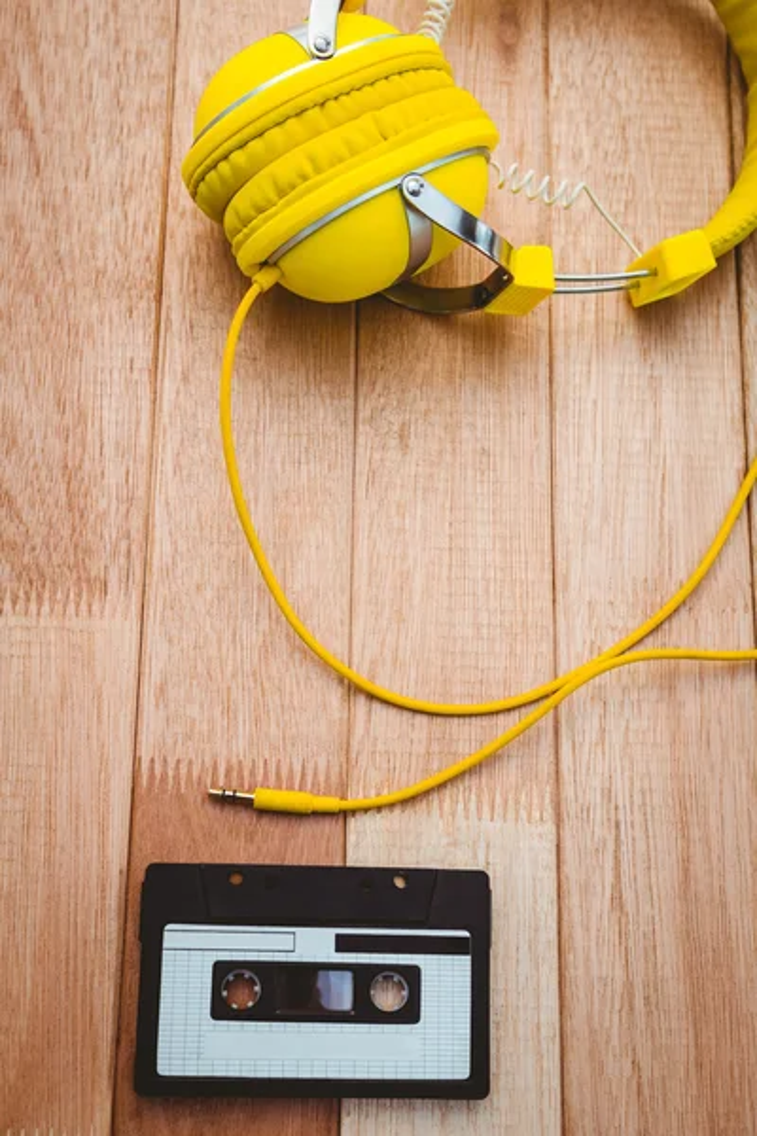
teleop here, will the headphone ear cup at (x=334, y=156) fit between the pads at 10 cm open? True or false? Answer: true
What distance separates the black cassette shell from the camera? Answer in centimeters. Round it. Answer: Estimated at 48 cm.
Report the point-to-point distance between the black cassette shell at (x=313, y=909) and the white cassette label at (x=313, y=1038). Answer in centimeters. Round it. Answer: My estimate is 4 cm.
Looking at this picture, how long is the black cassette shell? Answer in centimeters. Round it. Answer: It's 10 cm long.
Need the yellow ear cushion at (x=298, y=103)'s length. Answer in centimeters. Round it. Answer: It comes to about 8 cm.
